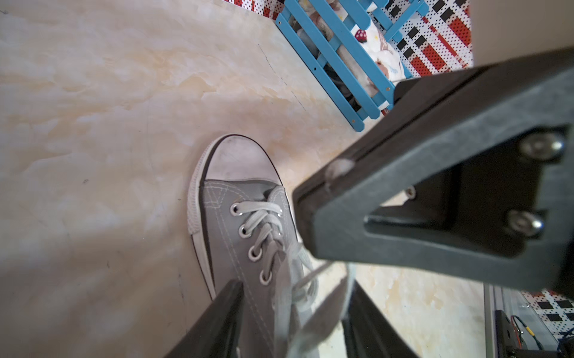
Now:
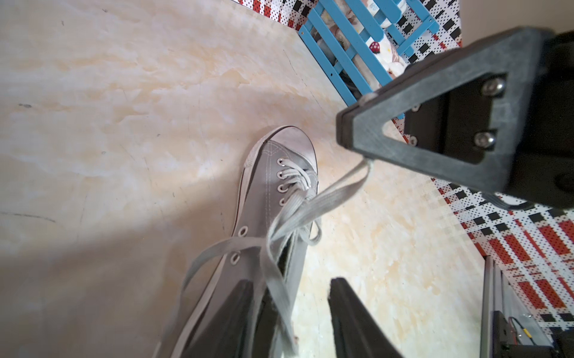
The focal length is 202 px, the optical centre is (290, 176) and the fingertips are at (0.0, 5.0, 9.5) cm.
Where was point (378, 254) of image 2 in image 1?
[376, 277]
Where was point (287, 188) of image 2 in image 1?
[260, 250]
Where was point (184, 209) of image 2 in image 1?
[125, 281]
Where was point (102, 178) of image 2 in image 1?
out of view
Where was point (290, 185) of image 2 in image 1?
[262, 243]
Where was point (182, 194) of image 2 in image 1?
[121, 261]
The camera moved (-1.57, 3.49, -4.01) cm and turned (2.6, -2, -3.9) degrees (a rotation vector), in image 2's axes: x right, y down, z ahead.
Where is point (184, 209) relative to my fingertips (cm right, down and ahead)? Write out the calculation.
Same point in image 1: (125, 281)
Lens distortion: small
Without the rotation = (125, 281) rotated by (-2.6, 2, 3.9) degrees = (126, 278)
Shift in y = 278 - 209 = 69 px
Pixels from centre = 278 - 176 = 102 px
Depth = (focal length × move down - pixels from centre × move ahead) / shift = (202 × 3.49 - 102 × (-4.01)) / 69 = (704.98 - (-409.02)) / 69 = 1114 / 69 = 16.1 cm
Right of the camera ≈ -8.4 cm
Down from the camera ≈ 2.4 cm
From the fingertips = (right, down, depth) - fingertips = (-8.4, 2.4, 16.1) - (0.0, 5.0, 9.5) = (-8.4, -2.6, 6.6) cm
Between the fingers? no
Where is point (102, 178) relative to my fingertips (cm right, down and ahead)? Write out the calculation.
Same point in image 1: out of view, so can't triangulate
Estimated depth ≈ 14.4 cm
Right of the camera = (x - centre x) × depth / focal length = (102 - 290) × 14.4 / 202 = -13.4 cm
Down from the camera = (y - centre y) × depth / focal length = (178 - 176) × 14.4 / 202 = 0.1 cm
From the fingertips = (right, down, depth) - fingertips = (-13.4, 0.1, 14.4) - (0.0, 5.0, 9.5) = (-13.4, -4.9, 4.9) cm
Between the fingers? no
